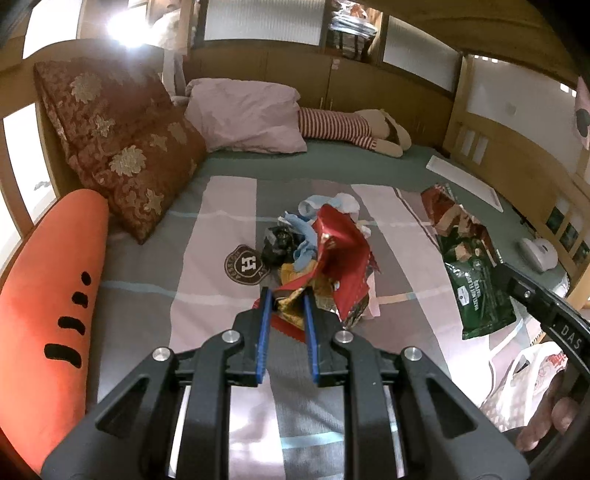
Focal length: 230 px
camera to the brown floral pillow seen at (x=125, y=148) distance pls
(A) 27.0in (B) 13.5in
(B)

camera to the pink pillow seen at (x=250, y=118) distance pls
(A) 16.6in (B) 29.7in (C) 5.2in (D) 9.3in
(B)

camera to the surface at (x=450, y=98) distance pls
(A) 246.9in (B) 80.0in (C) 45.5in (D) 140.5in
(C)

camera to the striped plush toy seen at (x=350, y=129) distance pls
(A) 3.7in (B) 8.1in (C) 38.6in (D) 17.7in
(C)

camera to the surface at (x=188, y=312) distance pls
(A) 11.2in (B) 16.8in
(A)

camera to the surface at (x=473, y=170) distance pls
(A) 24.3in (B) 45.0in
(B)

